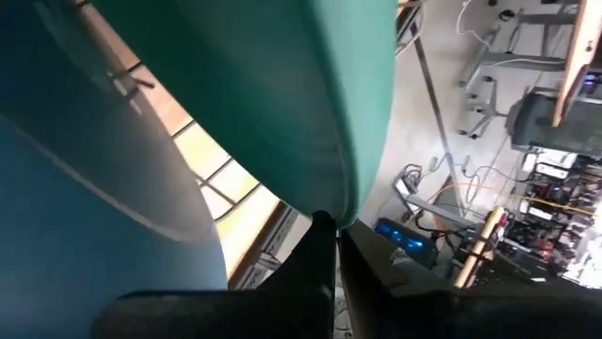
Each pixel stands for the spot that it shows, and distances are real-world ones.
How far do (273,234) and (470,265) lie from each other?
192.7 centimetres

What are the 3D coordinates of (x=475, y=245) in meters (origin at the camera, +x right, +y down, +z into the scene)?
(1.127, 0.491, 1.973)

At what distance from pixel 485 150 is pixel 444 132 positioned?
1.449 m

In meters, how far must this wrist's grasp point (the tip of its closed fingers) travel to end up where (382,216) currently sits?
2.580

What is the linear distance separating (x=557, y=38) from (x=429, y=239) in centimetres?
222.6

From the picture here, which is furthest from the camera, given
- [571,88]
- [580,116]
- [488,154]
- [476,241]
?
[488,154]

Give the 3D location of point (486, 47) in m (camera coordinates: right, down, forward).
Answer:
(1.692, -1.128, 2.774)

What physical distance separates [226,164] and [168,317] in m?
0.366

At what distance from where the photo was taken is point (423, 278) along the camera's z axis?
0.203 ft

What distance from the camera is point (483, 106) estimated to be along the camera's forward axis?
3.102 m

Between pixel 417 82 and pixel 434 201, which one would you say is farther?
pixel 434 201

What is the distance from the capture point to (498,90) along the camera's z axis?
3.053 m

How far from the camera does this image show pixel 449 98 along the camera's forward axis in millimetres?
2653

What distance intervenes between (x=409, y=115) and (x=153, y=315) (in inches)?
95.97

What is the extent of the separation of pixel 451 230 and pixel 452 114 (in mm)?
1134

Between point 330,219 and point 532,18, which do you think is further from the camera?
point 532,18

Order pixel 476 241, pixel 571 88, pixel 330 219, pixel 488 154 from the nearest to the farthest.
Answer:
pixel 330 219, pixel 476 241, pixel 571 88, pixel 488 154

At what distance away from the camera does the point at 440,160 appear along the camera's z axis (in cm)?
302.6

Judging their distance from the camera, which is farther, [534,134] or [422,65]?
[534,134]

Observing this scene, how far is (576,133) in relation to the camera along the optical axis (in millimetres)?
2683

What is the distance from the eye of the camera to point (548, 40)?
2771 mm

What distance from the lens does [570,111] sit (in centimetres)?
269.3

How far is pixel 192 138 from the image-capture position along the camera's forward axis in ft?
1.141

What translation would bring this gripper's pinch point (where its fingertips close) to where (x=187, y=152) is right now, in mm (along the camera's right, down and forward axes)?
(-143, -39, 238)

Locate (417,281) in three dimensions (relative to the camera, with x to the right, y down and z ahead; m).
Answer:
(0.023, 0.022, 0.060)

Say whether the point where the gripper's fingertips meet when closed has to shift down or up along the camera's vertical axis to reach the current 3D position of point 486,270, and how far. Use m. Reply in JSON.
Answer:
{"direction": "down", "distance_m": 0.626}

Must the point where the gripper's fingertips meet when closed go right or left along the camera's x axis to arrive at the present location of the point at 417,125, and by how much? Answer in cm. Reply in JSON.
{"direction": "right", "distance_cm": 90.1}
